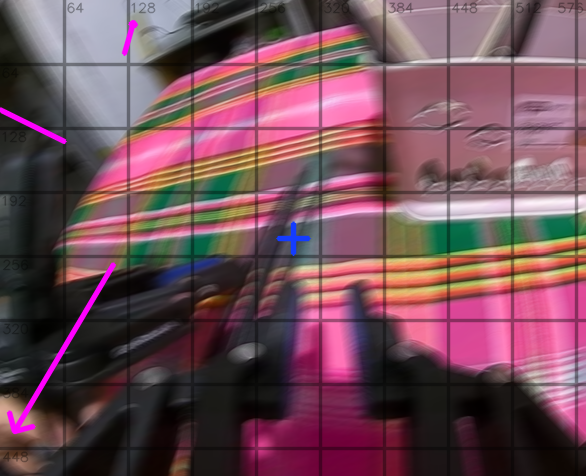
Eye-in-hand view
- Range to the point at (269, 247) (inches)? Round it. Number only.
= 9
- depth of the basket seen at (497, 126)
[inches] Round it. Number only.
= 5
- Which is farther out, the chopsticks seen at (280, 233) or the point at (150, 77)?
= point at (150, 77)
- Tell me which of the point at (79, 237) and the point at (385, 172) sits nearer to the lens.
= point at (385, 172)
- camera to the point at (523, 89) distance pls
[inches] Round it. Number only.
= 4
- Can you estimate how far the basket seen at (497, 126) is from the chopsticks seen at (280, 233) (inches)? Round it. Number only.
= 6
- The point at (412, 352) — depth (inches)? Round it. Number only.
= 3
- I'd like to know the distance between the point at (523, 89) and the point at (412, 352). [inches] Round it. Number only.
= 5
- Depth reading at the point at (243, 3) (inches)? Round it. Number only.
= 38
